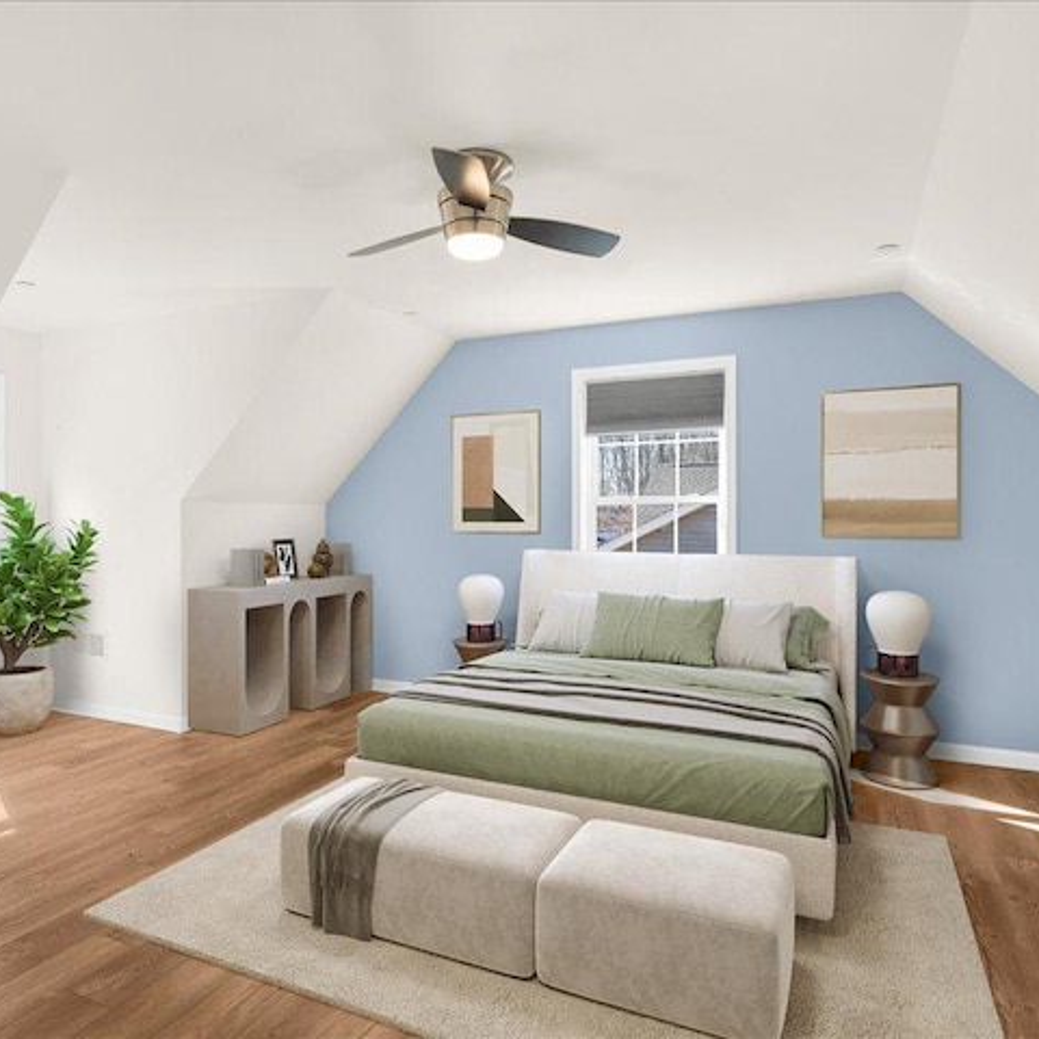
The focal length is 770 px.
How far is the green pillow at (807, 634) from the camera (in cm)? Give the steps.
Edge pixels: (810, 606), (799, 671)
Actual size ≈ 34.2 cm
Size in pixels = √((810 − 799)² + (671 − 606)²) = 66 px
Depth = focal length × actual size ÷ size in pixels = 770 × 34.2 ÷ 66 = 399.0 cm
